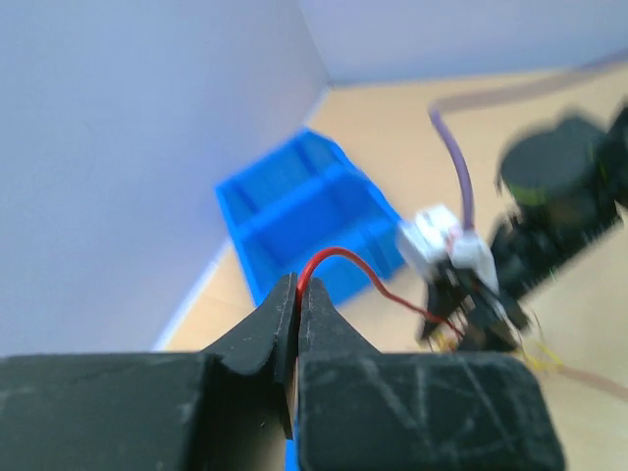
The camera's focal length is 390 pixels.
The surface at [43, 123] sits 48.6 cm from the camera.
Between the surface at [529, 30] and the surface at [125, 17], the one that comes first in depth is the surface at [125, 17].
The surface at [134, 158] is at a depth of 59.4 cm.
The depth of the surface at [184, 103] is 64.9 cm.
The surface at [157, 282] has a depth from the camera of 66.4 cm.
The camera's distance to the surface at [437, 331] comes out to 39.5 cm.
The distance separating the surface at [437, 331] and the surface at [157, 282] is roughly 48.3 cm.
